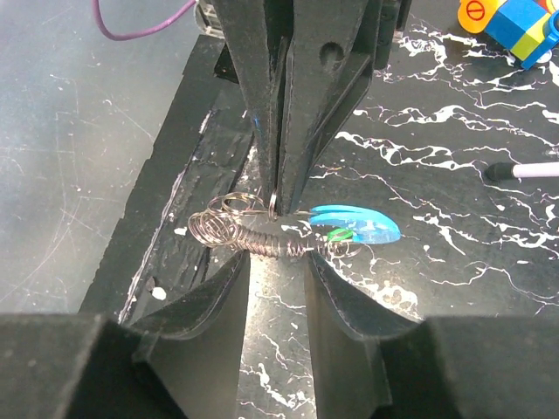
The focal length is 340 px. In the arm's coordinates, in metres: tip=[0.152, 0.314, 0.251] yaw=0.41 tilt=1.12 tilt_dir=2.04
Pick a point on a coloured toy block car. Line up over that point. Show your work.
Coloured toy block car: pixel (522, 25)
Spot straight below the gripper: (304, 283)
Offset right in the image ≈ 0.238 m
Offset up in the image ≈ 0.261 m
Image right, in the arm's axes = (cos(yaw), sin(yaw)) = (cos(0.41), sin(0.41)) = (0.917, 0.399)
Image up, in the arm's axes = (-sin(yaw), cos(yaw)) = (-0.399, 0.917)
Move = offset right × image right + offset up × image up = 0.238 × (0.917, 0.399) + 0.261 × (-0.399, 0.917) = (0.114, 0.334) m
New position = tip + move = (0.152, 0.314) + (0.114, 0.334) = (0.266, 0.648) m
Distance to move = √(0.114² + 0.334²) = 0.353 m
Lined up to begin with (within 0.02 m)? 0.353 ≥ 0.02, so no
